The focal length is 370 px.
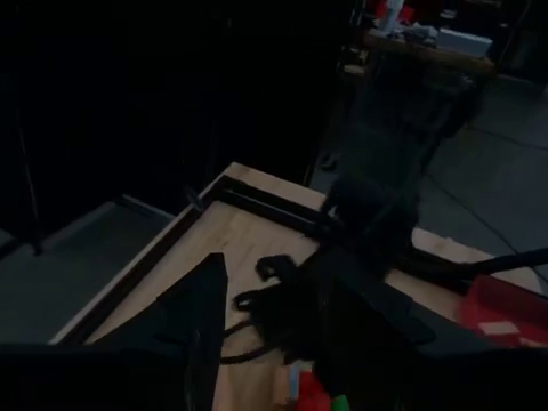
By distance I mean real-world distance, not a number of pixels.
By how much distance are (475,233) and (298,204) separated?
216.7 cm

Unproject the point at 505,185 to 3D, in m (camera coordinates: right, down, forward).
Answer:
(1.955, -0.168, 3.311)

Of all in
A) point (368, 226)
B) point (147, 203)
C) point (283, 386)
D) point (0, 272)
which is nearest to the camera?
point (368, 226)

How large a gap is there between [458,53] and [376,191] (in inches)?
92.59

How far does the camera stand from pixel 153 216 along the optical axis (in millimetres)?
2048

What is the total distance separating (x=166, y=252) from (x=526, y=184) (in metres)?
3.658

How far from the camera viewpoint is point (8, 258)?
5.173 feet

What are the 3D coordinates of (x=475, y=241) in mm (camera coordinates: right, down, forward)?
(1306, 237, 2523)

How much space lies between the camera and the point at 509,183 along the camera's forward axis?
3370mm

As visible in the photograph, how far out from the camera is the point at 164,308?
6.8 centimetres

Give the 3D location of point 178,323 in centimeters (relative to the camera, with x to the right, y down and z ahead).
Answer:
(-1.7, 2.1, 6.3)

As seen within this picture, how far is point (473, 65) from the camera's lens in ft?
7.388

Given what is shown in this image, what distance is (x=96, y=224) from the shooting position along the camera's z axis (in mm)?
1893

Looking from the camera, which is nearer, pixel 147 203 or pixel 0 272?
pixel 0 272

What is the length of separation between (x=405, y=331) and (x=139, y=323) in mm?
46

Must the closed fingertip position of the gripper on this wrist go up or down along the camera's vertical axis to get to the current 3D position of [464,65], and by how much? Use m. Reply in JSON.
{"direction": "up", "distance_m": 0.839}

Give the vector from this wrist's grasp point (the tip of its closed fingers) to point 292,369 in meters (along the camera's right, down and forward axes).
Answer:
(0.025, 0.208, 0.406)

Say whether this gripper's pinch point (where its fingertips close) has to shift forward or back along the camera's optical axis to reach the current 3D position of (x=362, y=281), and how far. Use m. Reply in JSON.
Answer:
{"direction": "back", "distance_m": 0.022}

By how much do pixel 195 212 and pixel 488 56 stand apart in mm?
2444

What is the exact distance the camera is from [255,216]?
2.715 ft

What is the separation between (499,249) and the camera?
2506 mm

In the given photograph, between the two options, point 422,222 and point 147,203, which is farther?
point 422,222

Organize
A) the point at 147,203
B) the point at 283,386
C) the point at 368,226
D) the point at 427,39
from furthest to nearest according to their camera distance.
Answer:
the point at 427,39, the point at 147,203, the point at 283,386, the point at 368,226

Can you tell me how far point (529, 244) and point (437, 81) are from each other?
2.694 meters

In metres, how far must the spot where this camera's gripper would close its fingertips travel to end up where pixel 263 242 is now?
0.653

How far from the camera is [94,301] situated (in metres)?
0.539

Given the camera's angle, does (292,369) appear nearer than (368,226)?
No
